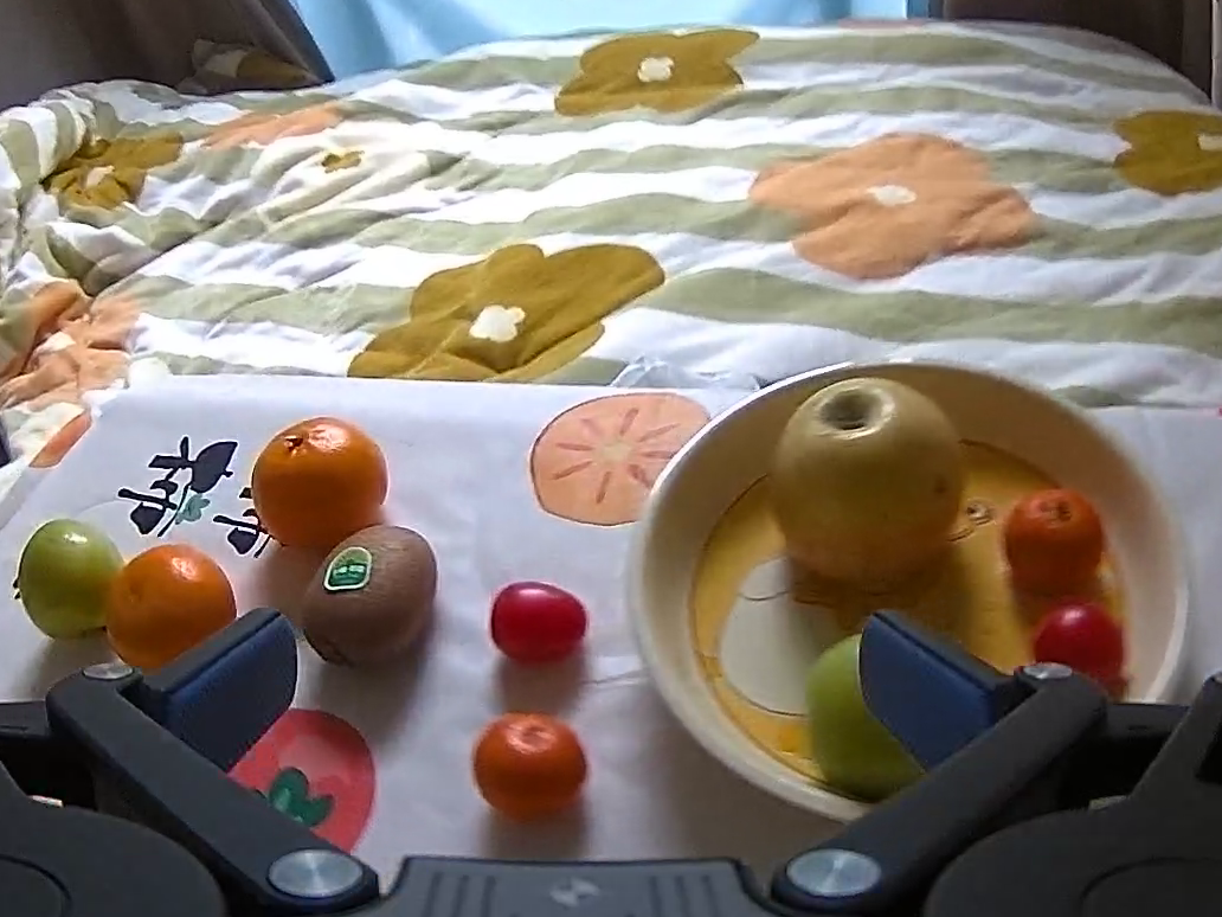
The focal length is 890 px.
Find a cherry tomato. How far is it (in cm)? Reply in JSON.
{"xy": [539, 621], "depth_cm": 31.0}
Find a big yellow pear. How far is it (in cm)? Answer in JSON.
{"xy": [869, 493], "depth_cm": 27.9}
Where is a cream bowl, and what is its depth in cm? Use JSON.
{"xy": [664, 510], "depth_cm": 32.0}
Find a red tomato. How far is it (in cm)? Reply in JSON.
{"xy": [1081, 641], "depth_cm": 24.1}
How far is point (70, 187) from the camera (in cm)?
117.1
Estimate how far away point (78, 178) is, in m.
1.208
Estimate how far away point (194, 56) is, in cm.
168.3
